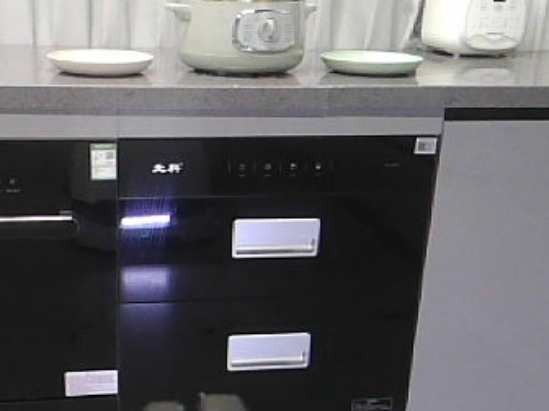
Compared to 0.2 m, is the pot near (232, 35) wider?
(1) No
(2) Yes
(1) No

How long does the pot near (232, 35) measure from end to end?
(1) 0.4 m
(2) 0.2 m
(2) 0.2 m

Give me the depth of the white plate near (95, 62).
(1) 1.4 m
(2) 0.9 m
(1) 1.4 m

